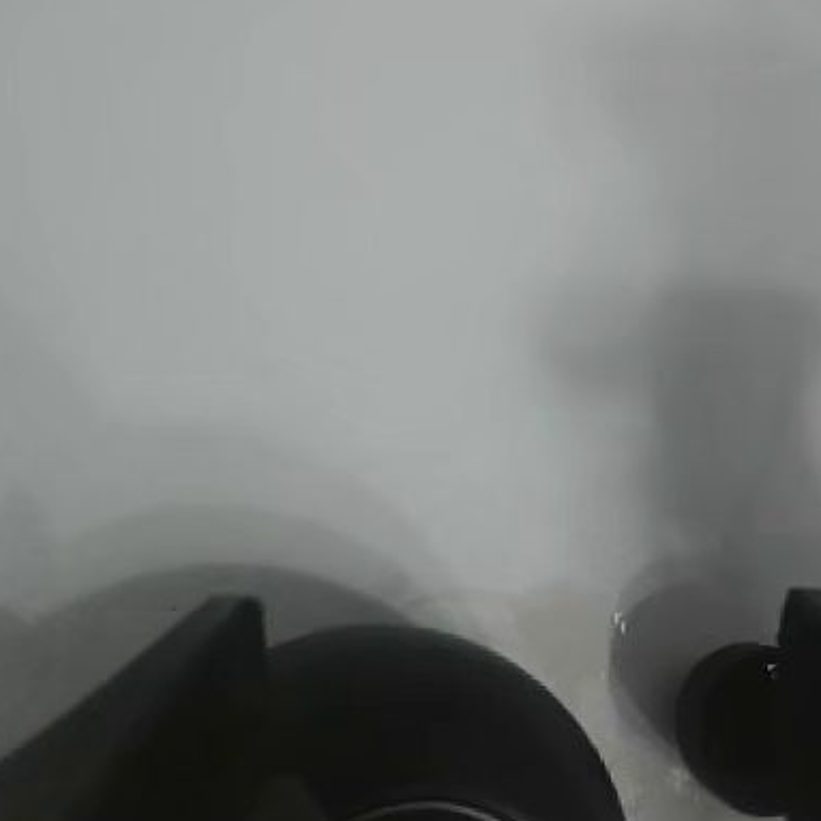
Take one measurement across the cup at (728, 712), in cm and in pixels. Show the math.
Physical size ≈ 5.2 cm
Edges: (725, 649), (733, 809)
Size in pixels = sqrt((733 - 725)^2 + (809 - 649)^2) = 160 px
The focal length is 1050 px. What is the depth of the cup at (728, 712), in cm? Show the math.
Depth = focal length * physical size / size in pixels = 1050 * 5.2 / 160 = 34.1 cm
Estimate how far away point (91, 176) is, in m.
0.333
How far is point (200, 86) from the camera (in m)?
0.345
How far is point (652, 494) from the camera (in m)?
0.378
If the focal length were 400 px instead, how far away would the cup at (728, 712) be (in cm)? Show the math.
Depth = focal length * physical size / size in pixels = 400 * 5.2 / 160 = 13.0 cm
